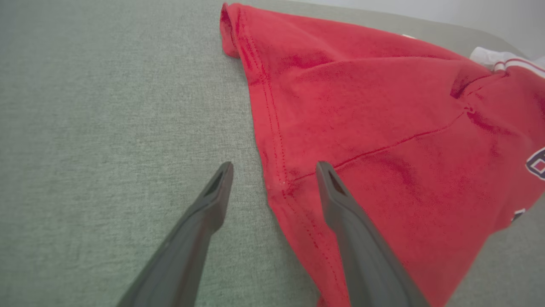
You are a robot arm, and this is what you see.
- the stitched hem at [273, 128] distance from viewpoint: 5.7 inches.
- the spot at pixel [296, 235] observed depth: 4.7 inches.
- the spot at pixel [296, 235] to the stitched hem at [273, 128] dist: 2.9 inches.
